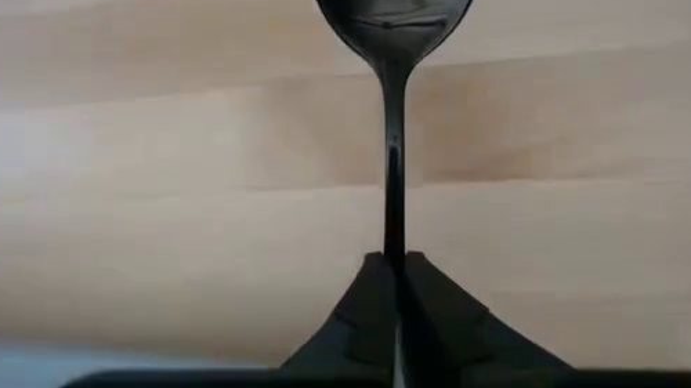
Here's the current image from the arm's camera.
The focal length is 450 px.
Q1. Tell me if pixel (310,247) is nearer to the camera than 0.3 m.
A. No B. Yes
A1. B.

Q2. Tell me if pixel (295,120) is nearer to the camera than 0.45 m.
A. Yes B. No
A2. A.

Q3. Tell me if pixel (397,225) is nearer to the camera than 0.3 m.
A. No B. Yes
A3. B.

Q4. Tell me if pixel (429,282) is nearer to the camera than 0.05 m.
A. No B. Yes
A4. A.

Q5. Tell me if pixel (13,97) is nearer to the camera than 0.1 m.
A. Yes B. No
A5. B.

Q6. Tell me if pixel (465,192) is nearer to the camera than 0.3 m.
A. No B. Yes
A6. B.

